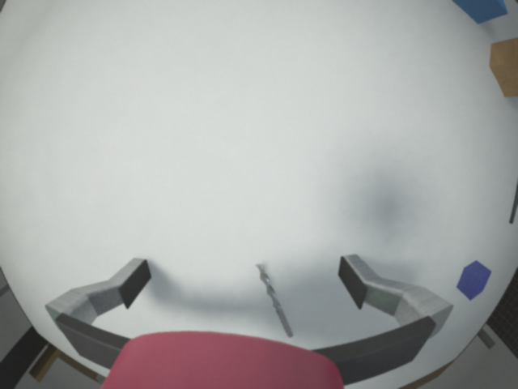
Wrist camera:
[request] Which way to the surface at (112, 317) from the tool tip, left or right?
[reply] Left.
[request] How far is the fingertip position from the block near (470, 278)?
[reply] About 7.8 inches.
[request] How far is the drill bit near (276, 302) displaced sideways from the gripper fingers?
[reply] Right 0.8 inches.
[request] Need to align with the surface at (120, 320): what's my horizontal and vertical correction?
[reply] Left 4.2 inches, down 2.6 inches.
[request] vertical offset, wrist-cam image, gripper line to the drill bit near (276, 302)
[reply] Down 0.8 inches.
